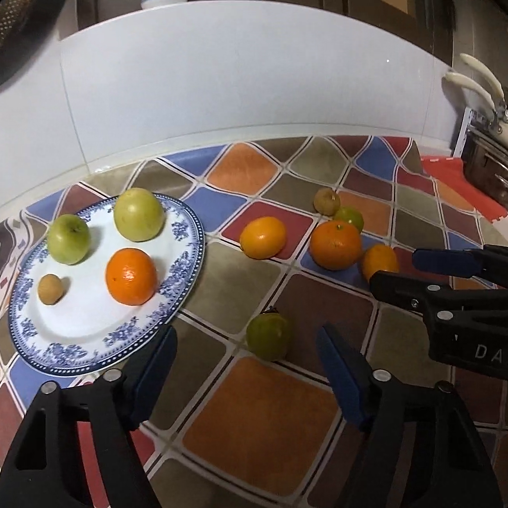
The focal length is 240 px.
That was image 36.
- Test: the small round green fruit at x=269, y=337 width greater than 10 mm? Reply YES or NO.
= YES
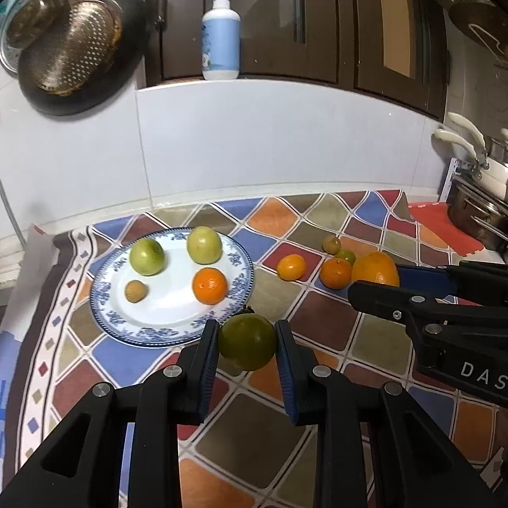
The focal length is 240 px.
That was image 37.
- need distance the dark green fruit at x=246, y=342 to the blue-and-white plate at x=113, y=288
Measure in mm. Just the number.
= 254
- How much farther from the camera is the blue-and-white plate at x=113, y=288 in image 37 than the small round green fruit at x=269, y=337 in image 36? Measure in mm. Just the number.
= 155
